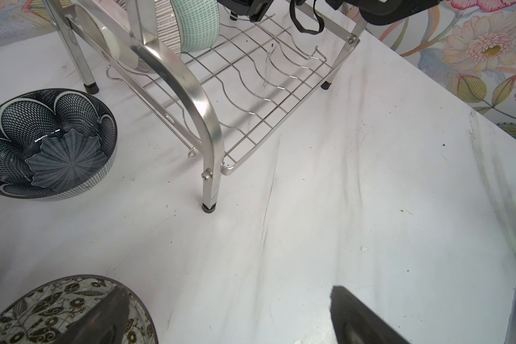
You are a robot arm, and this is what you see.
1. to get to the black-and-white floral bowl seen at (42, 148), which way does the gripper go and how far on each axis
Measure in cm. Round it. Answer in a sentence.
The move that takes the tool tip to the black-and-white floral bowl seen at (42, 148), in its own frame, is 20 cm to the left, 2 cm up and 16 cm forward.
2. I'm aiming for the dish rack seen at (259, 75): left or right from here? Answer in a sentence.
From the hand's current position, the dish rack is to the right.
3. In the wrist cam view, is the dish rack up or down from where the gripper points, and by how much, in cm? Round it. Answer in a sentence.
The up/down offset of the dish rack from the tool axis, in the gripper frame, is 8 cm up.
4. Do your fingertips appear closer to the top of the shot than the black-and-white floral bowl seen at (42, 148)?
No.
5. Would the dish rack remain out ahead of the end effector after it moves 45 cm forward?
No
